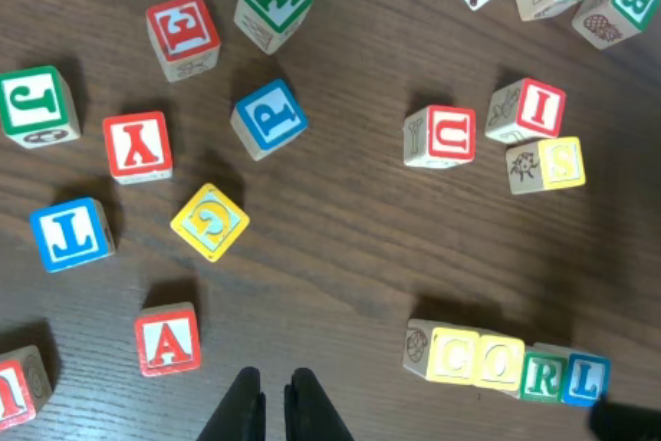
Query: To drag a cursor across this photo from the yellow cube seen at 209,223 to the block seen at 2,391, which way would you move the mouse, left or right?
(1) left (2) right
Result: 1
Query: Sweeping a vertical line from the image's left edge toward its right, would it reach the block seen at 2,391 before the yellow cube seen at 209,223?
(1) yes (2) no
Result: 1
